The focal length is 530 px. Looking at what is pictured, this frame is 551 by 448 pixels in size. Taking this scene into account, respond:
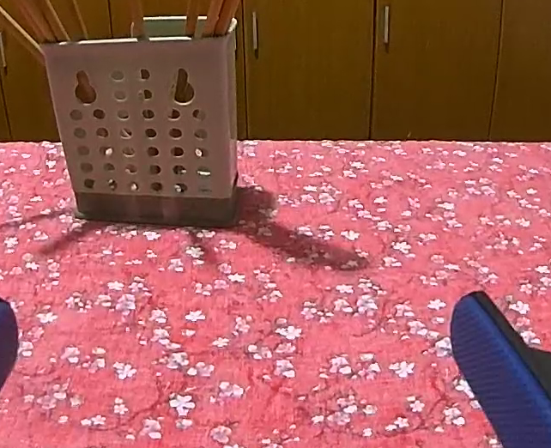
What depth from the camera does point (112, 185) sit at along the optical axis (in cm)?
38.8

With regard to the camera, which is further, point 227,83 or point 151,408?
point 227,83

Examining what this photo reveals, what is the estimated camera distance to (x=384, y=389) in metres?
0.262

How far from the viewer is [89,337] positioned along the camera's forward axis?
0.949 ft

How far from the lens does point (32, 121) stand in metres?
1.508

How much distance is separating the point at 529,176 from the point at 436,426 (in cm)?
31.4

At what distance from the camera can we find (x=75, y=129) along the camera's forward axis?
36.1 cm

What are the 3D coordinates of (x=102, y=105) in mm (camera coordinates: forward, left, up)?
(346, 120, 81)

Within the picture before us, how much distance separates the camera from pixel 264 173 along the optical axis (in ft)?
1.534

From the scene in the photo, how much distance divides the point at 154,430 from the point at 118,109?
0.217 metres

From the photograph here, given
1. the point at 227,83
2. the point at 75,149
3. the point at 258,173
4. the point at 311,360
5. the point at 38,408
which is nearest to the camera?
the point at 38,408

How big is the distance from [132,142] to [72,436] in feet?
0.693

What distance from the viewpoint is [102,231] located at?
39.0 cm

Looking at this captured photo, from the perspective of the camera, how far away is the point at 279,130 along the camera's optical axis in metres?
1.587

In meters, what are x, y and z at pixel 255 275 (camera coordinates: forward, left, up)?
(0.346, 0.013, -0.034)

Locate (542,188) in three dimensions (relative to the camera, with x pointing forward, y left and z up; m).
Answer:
(0.445, -0.249, 0.026)

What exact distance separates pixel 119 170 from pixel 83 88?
0.067 metres

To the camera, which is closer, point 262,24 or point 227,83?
point 227,83

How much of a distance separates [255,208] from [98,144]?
0.132m

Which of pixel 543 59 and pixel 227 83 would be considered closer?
pixel 227 83

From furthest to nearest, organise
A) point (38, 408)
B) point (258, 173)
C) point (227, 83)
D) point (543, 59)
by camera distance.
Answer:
1. point (543, 59)
2. point (258, 173)
3. point (227, 83)
4. point (38, 408)

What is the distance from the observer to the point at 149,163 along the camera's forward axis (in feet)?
1.219

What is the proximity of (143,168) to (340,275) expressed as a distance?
0.523 feet
